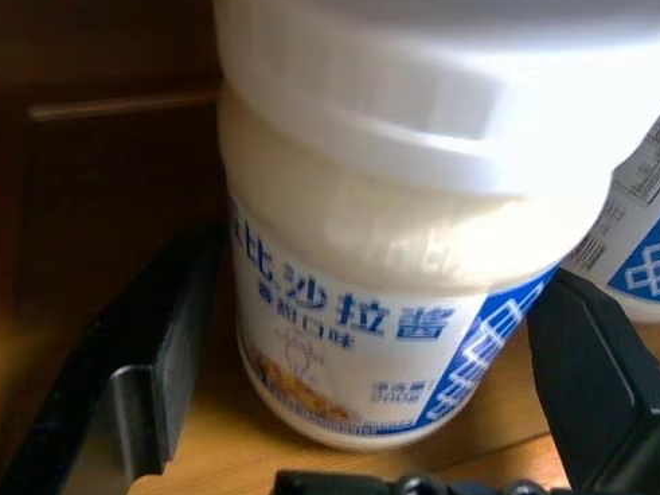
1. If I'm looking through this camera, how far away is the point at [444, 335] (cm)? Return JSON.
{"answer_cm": 7.5}
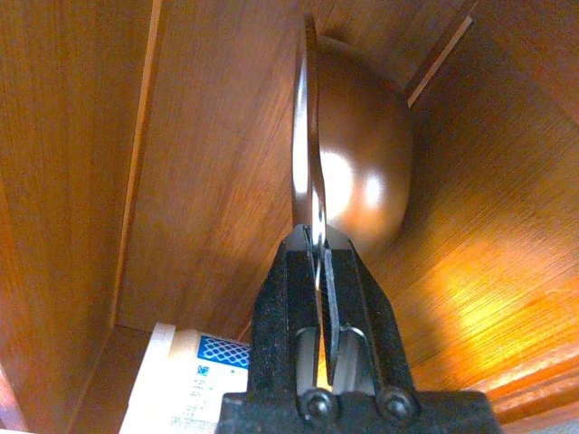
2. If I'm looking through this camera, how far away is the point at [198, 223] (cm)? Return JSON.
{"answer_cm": 36.5}
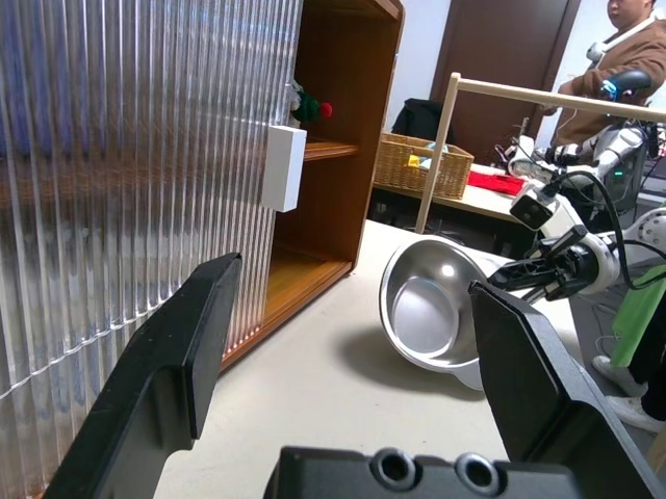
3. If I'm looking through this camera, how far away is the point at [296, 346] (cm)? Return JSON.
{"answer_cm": 39.2}
